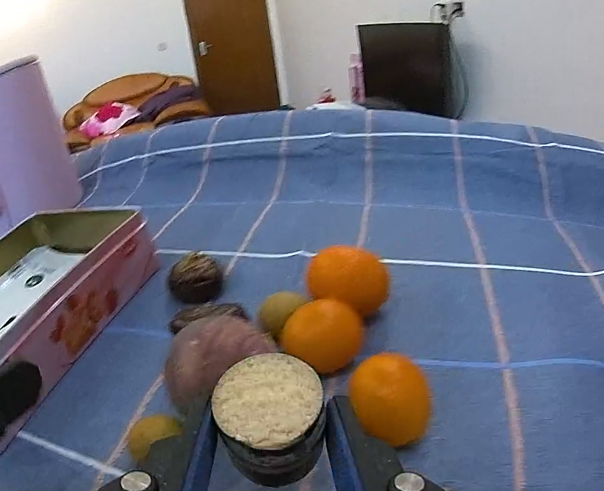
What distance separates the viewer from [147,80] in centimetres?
350.1

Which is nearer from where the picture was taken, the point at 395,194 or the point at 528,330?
the point at 528,330

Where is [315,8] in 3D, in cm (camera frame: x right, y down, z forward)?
(15.0, -196.0, 284.0)

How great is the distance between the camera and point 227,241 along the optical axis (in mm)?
313

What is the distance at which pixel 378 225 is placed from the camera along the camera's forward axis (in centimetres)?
31.8

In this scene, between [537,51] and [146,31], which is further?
[146,31]

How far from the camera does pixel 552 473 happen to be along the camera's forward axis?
0.399 feet

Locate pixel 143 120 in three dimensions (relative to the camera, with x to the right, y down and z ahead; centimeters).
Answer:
(-133.7, -112.3, 313.1)

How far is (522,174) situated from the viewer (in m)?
0.341

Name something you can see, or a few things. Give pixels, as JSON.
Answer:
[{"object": "purple fruit", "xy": [218, 363]}]

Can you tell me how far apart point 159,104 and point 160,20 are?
3.933ft

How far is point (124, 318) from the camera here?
24.1cm

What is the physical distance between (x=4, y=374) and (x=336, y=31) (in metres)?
3.005

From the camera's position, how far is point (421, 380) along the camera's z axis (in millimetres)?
151

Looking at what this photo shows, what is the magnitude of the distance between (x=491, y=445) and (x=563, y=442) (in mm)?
38

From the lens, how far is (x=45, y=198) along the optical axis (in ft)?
1.369

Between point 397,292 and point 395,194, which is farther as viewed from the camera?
point 395,194

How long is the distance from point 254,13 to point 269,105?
3.653ft
